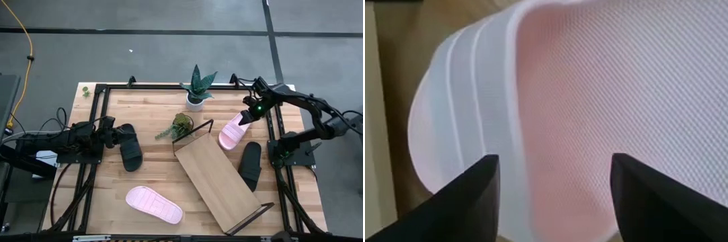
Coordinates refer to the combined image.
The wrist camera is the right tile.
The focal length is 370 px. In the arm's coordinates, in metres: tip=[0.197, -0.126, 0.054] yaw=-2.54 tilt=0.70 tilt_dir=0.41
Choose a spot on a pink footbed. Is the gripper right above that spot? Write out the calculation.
Pink footbed: at (699, 96)
Where the gripper would land: (641, 125)
Gap right in the image ≈ 0.020 m
Gap up in the image ≈ 0.015 m
Image right, in the arm's axes = (cos(yaw), sin(yaw)) = (cos(-2.54), sin(-2.54)) = (-0.824, -0.566)
Image up, in the arm's axes = (-sin(yaw), cos(yaw)) = (0.566, -0.824)
Move = gap right × image right + gap up × image up = 0.020 × (-0.824, -0.566) + 0.015 × (0.566, -0.824) = (-0.008, -0.024) m
Goal = tip + move = (0.197, -0.126) + (-0.008, -0.024) = (0.189, -0.150) m
Length of the move = √((-0.008)² + (-0.024)²) = 0.025 m
Lined up (within 0.02 m)? 0.025 ≥ 0.02, so no
